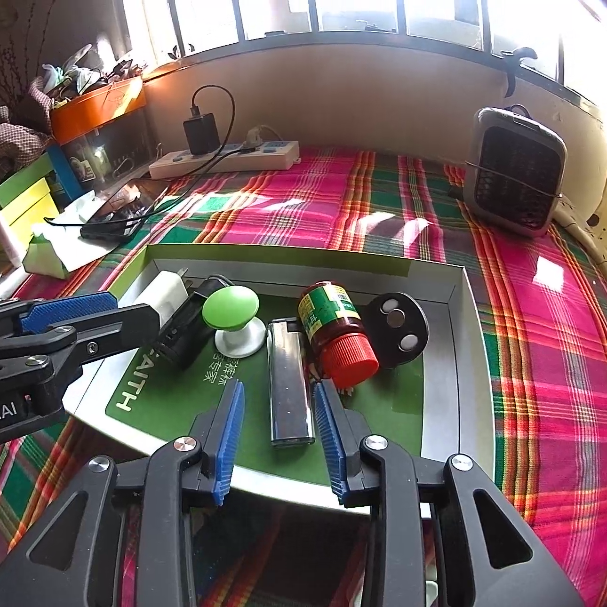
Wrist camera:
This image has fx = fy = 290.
Operator: Is the width of the silver lighter smaller than 2 inches?
(A) Yes (B) No
Robot: A
Operator: Please state how far the small grey heater at x=502, y=158 has to travel left/right, up/down and forward/back, in directions relative to the camera, to get to the silver lighter at x=287, y=370.
(A) 8.9 inches left, 7.5 inches down, 1.5 inches back (B) 8.9 inches right, 7.5 inches up, 1.5 inches back (C) 8.9 inches left, 7.5 inches up, 1.5 inches back (D) 8.9 inches right, 7.5 inches down, 1.5 inches back
Robot: A
